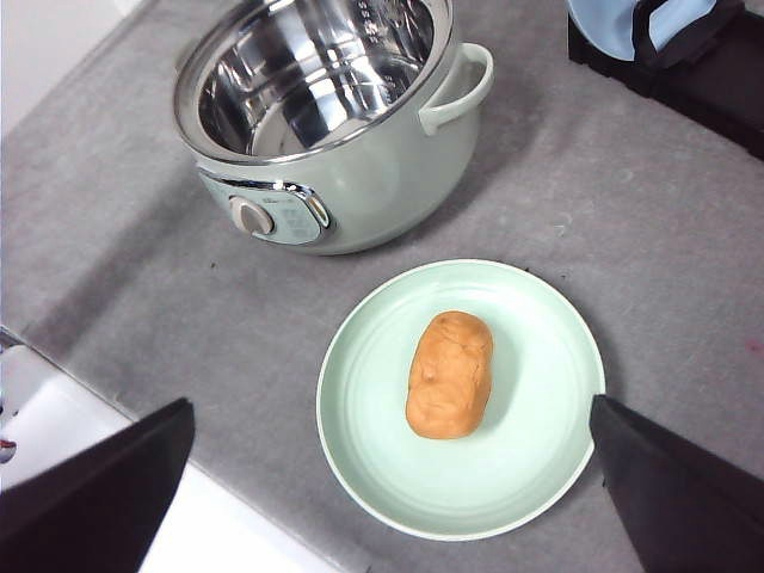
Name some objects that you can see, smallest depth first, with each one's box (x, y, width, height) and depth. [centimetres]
brown bread roll: [406, 310, 87, 129]; 34.3 cm
light green plate: [316, 260, 288, 281]; 35.7 cm
black tray: [568, 0, 196, 160]; 46.6 cm

